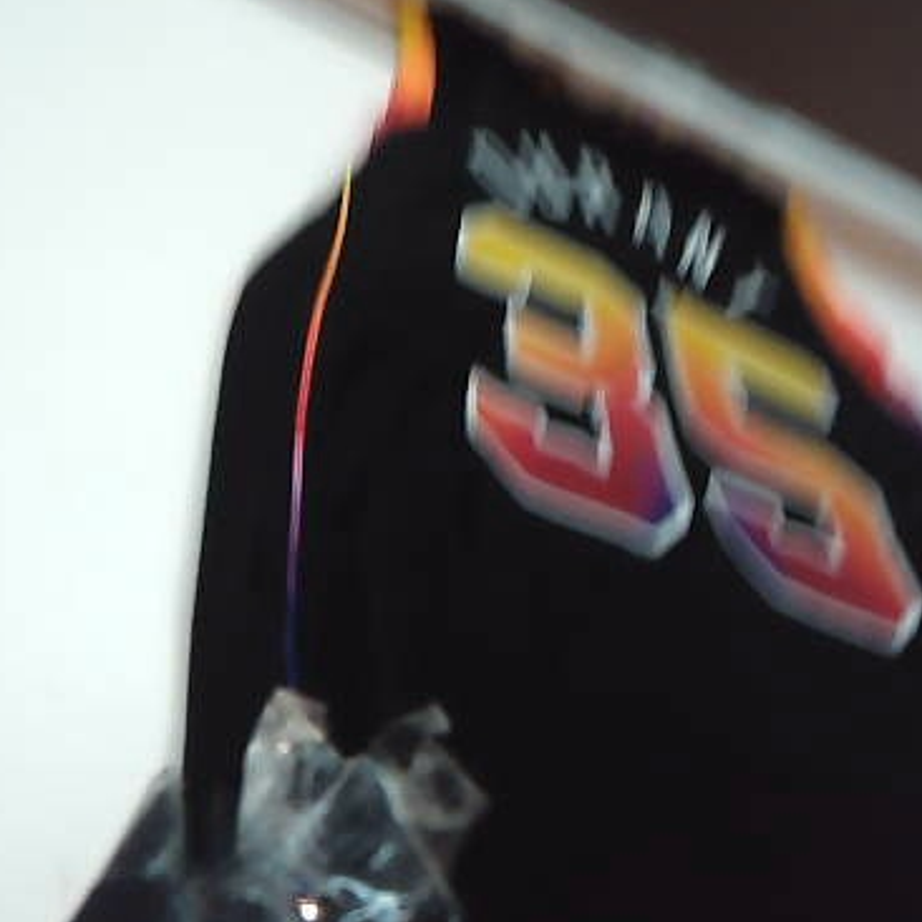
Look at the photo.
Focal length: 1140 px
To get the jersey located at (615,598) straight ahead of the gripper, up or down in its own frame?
Down
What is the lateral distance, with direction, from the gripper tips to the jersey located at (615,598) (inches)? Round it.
Right by 4 in
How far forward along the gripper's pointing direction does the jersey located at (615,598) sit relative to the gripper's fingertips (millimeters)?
~235 mm
